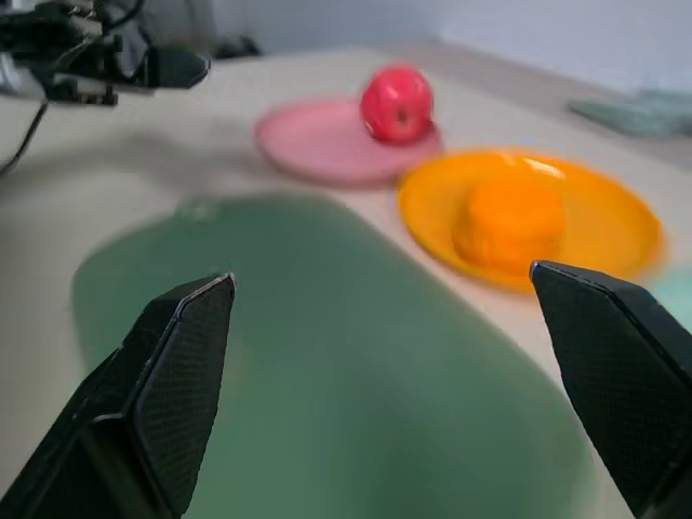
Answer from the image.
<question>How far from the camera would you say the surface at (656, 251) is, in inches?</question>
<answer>11.6</answer>
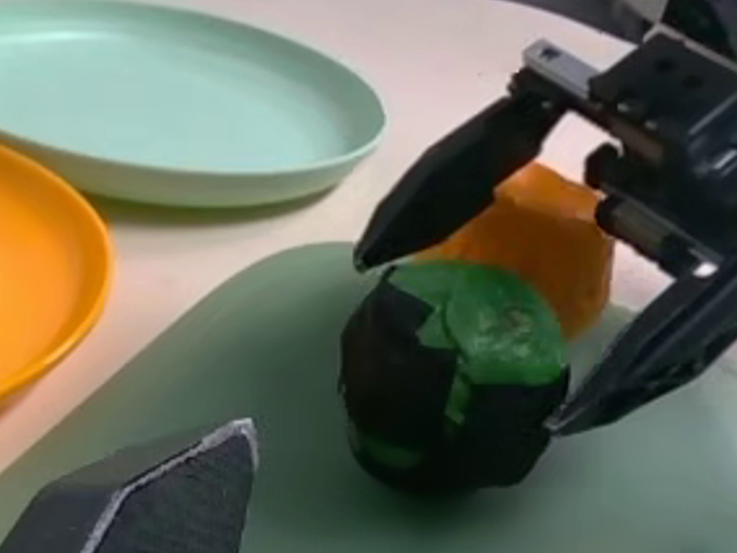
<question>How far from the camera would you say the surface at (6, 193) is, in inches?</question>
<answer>14.4</answer>
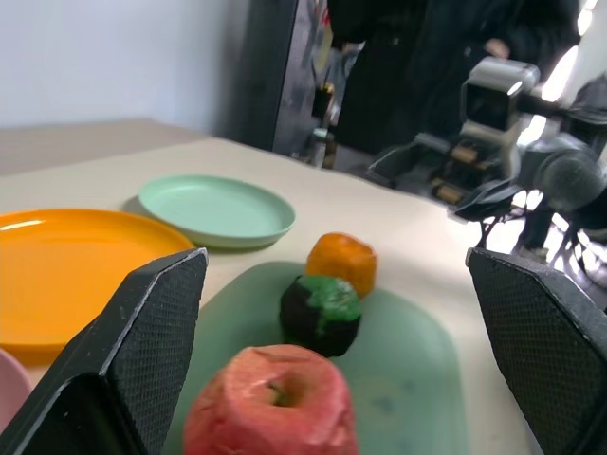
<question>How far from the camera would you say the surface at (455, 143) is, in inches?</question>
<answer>12.8</answer>
